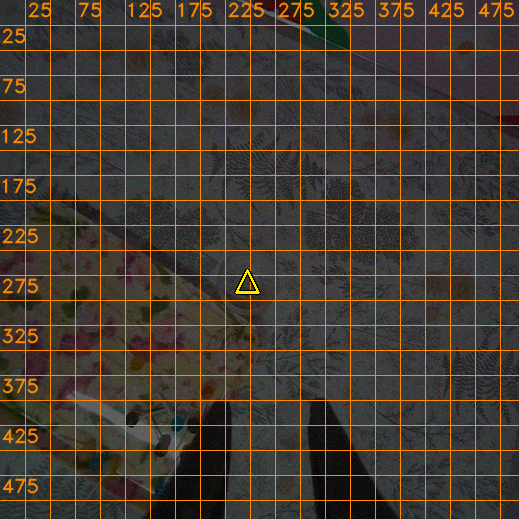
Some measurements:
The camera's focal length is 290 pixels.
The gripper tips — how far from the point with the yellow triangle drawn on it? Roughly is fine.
27 centimetres
